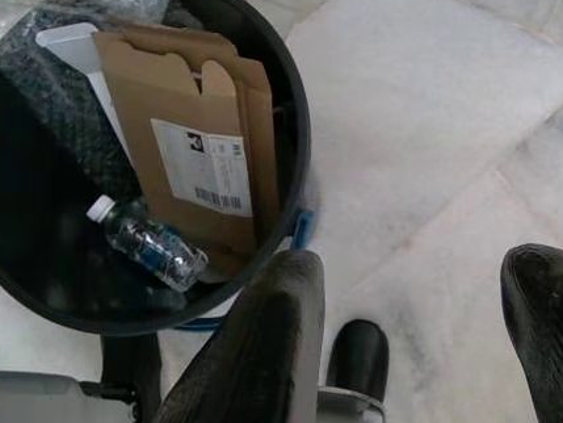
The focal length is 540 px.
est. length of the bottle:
13.4 cm
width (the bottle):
4.6 cm
